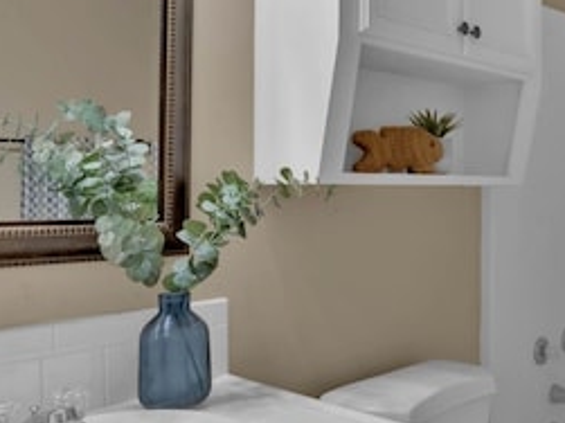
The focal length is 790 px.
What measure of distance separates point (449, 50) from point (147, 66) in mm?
654

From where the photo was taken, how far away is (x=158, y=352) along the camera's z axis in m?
1.44

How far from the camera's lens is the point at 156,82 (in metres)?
1.59

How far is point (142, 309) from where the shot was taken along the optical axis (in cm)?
158

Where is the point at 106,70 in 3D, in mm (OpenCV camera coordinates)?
(-315, -262, 1543)

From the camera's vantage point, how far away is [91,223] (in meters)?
1.52

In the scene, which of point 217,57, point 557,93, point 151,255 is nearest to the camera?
point 151,255

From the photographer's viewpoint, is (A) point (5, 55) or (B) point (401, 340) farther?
(B) point (401, 340)

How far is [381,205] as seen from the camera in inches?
80.7

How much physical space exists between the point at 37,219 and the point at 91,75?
278 millimetres

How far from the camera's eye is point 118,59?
1.55 meters

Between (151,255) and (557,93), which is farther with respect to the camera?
(557,93)

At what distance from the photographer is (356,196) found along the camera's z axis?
6.49ft

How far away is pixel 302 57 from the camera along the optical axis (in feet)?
5.30

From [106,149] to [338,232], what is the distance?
0.68 meters

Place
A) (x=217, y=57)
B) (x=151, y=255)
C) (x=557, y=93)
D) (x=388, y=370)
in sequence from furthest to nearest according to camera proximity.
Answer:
(x=557, y=93) > (x=388, y=370) > (x=217, y=57) > (x=151, y=255)

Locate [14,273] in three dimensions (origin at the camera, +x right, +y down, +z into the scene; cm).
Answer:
(-44, 10, 145)

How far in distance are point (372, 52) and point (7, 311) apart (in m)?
0.86

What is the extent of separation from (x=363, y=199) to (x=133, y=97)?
670mm

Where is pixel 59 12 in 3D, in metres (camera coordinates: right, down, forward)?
(-0.38, -0.35, 1.49)

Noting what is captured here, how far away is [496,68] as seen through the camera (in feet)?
6.17

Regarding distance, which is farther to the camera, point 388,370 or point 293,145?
point 388,370

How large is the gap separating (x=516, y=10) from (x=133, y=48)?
955mm
